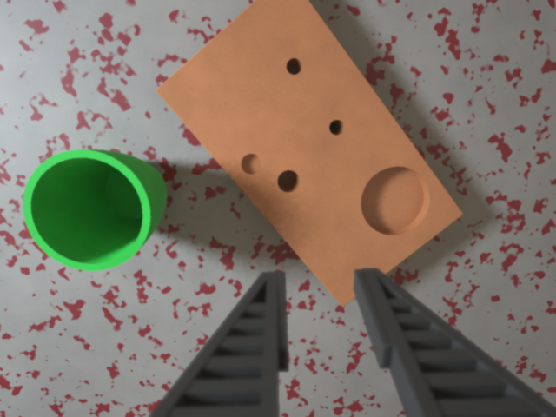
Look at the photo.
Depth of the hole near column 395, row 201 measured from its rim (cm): 0.9
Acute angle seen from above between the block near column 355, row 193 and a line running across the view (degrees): 50
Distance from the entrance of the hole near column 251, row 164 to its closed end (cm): 0.4
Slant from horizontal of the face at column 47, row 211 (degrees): 87
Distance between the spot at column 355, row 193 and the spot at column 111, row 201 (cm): 15.8
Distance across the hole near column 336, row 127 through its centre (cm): 0.9
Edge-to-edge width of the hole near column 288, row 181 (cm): 1.4
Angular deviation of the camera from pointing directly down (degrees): 12
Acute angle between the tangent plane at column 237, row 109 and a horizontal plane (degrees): 0
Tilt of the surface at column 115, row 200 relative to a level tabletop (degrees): 0
